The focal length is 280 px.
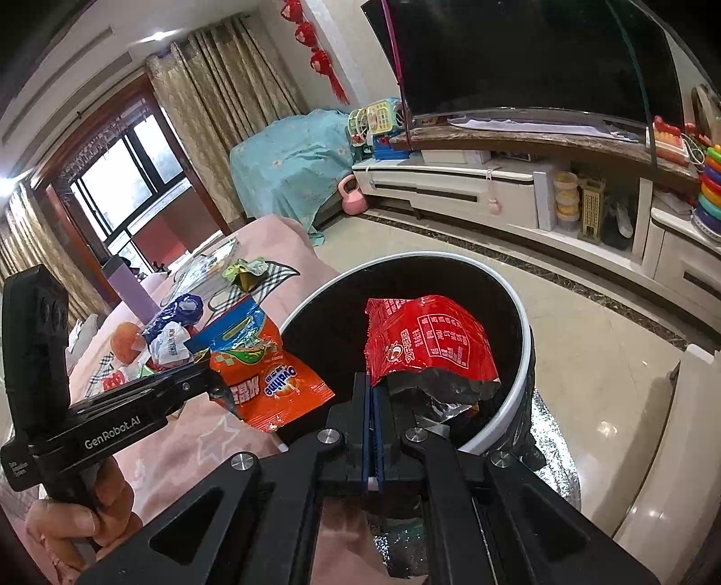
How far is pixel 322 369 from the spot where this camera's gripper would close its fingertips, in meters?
0.148

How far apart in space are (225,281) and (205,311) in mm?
67

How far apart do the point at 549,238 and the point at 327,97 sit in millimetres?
1917

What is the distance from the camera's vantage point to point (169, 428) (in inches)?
9.79

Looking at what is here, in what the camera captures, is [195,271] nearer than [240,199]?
Yes

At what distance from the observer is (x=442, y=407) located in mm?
121

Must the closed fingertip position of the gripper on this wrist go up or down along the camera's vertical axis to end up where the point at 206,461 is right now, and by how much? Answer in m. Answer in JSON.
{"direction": "down", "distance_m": 0.103}

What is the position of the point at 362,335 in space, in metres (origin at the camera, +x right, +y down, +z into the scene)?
(-0.004, 0.028, 0.294)

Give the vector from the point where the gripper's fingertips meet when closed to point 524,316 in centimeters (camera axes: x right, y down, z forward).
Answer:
(9.8, -3.2, 2.5)

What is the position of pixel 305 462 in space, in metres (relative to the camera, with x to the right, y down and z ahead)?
(-0.017, 0.042, 0.067)

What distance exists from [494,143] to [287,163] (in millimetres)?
1279

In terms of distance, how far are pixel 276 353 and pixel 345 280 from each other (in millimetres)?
121

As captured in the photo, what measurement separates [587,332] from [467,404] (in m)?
0.753

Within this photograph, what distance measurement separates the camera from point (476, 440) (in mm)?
115

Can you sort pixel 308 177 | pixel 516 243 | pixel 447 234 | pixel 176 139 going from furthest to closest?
pixel 176 139 > pixel 308 177 > pixel 447 234 > pixel 516 243

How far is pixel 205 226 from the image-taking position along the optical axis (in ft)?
10.752

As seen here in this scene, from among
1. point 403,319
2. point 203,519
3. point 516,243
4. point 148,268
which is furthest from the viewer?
point 148,268

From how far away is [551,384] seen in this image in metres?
0.566

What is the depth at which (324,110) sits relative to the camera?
5.461ft

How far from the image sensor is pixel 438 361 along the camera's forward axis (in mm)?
108

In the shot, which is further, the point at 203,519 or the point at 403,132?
the point at 403,132

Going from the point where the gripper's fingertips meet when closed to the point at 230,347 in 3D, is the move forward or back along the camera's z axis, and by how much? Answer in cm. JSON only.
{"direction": "forward", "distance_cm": 3.1}

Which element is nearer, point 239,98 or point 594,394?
point 594,394

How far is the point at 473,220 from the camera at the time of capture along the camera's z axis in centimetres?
104.5

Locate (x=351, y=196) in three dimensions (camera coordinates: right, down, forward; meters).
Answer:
(-0.092, -0.724, 1.674)

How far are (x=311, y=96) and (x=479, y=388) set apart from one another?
2.653 meters

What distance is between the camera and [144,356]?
356 mm
